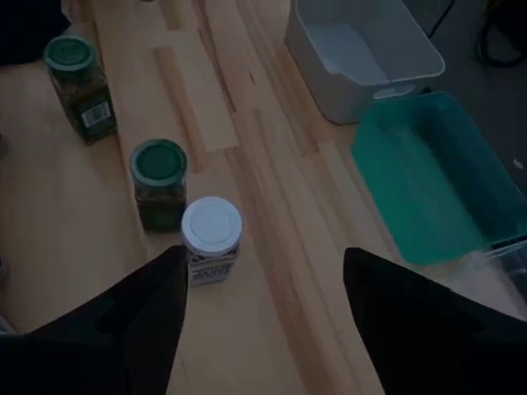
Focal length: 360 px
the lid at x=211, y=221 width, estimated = 4.4 cm
